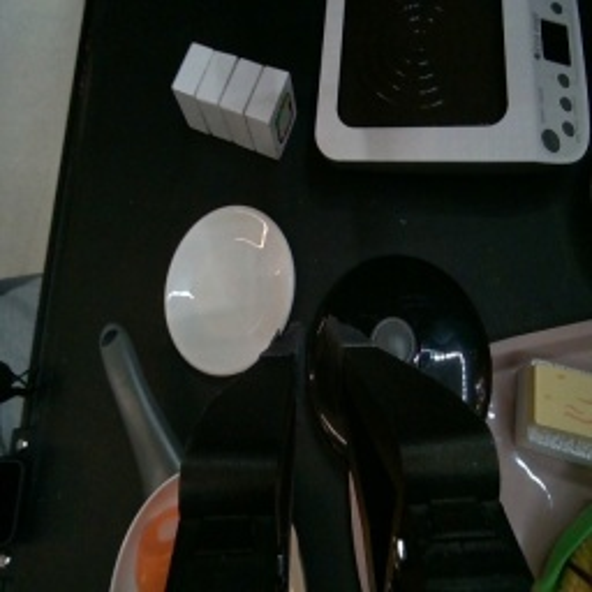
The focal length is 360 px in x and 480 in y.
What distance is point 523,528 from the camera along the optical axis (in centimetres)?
20.4

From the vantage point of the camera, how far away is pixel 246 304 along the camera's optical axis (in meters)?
0.269

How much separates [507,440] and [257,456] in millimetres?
203

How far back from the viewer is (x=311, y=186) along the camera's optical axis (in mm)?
292

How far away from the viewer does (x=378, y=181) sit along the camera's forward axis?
284mm

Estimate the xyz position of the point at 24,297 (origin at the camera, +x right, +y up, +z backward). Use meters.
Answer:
(-0.235, -0.002, -0.309)

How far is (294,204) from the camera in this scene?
11.41 inches

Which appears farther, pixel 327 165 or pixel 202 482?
pixel 327 165

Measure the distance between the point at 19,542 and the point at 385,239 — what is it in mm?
304

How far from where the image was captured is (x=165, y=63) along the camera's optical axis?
360mm

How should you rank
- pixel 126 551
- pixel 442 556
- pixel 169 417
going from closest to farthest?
1. pixel 442 556
2. pixel 126 551
3. pixel 169 417

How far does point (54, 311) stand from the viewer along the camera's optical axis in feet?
0.980

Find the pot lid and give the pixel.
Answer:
(398,352)

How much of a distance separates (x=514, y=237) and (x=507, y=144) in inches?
1.94

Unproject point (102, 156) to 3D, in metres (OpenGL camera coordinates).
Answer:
(-0.183, 0.097, -0.338)

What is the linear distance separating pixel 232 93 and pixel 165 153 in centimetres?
8.3

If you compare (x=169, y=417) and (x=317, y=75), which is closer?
(x=169, y=417)

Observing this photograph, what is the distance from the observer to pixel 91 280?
11.85 inches
